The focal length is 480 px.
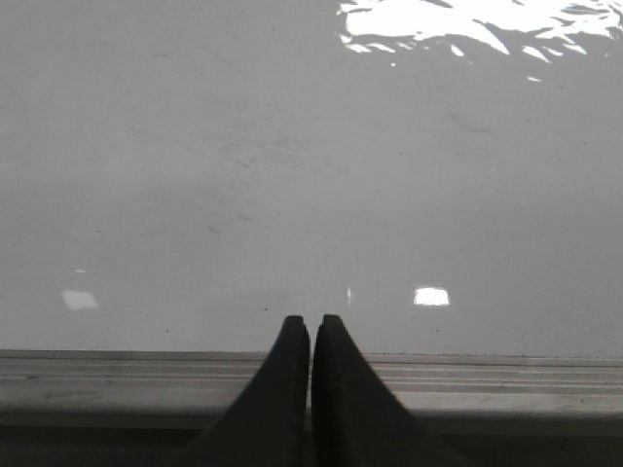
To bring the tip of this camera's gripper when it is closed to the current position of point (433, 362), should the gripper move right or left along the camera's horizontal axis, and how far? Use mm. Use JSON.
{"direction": "right", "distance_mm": 43}

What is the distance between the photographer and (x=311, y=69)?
17.9cm

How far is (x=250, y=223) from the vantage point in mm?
177

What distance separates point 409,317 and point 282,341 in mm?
87

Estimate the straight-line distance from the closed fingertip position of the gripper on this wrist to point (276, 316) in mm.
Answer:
60

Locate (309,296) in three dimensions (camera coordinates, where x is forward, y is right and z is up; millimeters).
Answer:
(175, -1, -30)

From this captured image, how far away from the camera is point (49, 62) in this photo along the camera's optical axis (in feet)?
0.60

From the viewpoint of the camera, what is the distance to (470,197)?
0.17 metres

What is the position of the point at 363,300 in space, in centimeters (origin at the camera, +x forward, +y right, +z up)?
(17.4, 1.9, -3.1)

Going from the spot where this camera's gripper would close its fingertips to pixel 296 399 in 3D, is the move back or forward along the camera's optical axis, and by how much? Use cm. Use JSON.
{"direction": "back", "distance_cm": 3.9}

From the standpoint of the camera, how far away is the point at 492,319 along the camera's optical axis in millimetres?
171

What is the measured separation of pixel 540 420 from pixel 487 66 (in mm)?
126

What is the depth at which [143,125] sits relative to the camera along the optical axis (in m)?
0.18

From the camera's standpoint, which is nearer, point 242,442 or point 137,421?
point 242,442

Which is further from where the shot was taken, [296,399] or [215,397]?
[215,397]

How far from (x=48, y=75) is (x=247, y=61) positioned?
0.07 meters

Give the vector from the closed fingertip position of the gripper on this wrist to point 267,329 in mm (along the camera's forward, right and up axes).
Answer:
(58, -16, -9)

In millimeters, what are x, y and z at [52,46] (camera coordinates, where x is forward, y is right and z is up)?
(183, -98, 63)

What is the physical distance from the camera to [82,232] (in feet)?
0.58

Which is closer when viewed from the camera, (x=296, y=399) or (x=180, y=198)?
(x=296, y=399)

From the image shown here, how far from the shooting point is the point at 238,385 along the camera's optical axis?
0.17 m

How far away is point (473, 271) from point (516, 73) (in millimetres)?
74

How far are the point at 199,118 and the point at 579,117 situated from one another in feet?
0.45

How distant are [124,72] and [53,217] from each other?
2.36 inches

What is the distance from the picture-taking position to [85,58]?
7.18 inches
